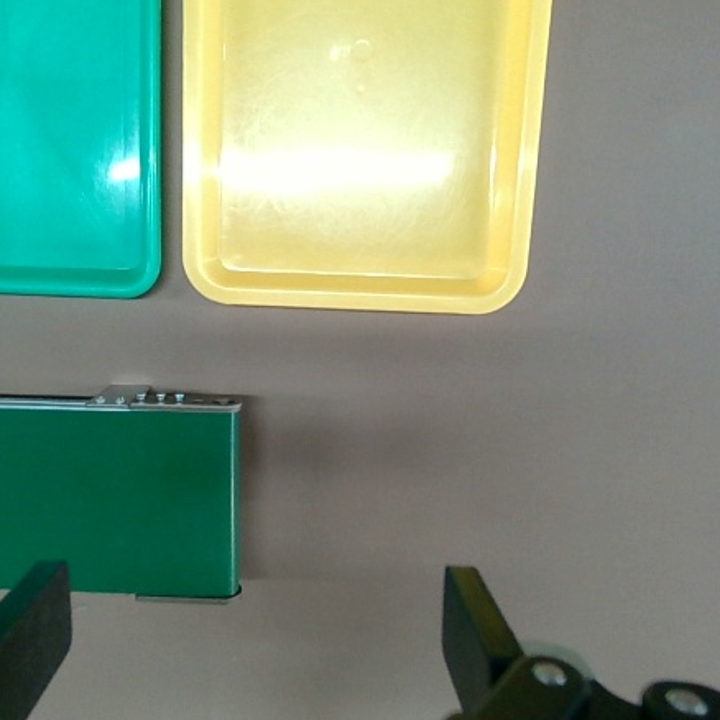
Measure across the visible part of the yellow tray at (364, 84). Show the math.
Actual span ≈ 26.4 cm
Edge pixels: (184, 133), (538, 133)
Span in pixels = 538 - 184 = 354 px
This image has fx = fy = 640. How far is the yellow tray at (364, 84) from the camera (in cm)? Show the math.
Depth = focal length · actual span / span in pixels = 640 · 26.4 / 354 = 47.7 cm
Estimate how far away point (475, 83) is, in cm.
48.8
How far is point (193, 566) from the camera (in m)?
0.495
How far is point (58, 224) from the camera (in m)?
0.518
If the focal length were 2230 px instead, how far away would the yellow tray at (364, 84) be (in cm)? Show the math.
Depth = focal length · actual span / span in pixels = 2230 · 26.4 / 354 = 166.3 cm
